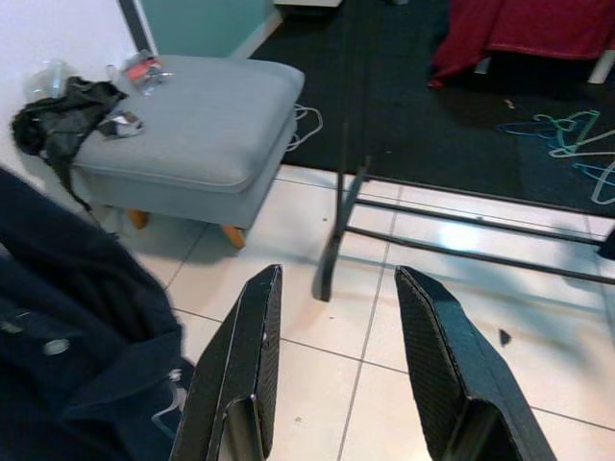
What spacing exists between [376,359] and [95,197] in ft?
2.726

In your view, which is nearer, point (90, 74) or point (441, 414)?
point (441, 414)

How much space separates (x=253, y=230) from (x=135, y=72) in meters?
0.581

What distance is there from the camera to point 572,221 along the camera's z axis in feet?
3.914

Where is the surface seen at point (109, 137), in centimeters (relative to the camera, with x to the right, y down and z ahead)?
(-47.3, -20.8, 93.8)

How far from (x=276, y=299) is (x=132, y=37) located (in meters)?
1.413

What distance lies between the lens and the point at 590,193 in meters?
1.259

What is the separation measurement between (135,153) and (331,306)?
0.611 m

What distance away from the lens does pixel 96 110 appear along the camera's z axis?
96.5cm

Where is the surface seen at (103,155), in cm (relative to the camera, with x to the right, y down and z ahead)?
(-47.6, -16.3, 91.7)

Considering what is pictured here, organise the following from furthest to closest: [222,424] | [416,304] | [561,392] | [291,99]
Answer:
[291,99] → [561,392] → [416,304] → [222,424]

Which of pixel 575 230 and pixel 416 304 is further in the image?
pixel 575 230

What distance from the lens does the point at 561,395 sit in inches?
33.34

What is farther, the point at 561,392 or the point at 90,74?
the point at 90,74

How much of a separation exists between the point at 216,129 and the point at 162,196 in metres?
0.214

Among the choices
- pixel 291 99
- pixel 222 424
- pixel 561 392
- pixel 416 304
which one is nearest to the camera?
pixel 222 424

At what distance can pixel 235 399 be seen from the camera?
0.219ft

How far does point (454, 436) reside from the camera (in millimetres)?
71

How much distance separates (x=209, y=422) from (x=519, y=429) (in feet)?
0.167

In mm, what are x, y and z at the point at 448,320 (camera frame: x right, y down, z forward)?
(30, 20, 82)

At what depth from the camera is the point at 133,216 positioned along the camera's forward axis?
3.954 feet

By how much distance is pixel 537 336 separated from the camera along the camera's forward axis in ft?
3.068

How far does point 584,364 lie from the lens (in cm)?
88.9
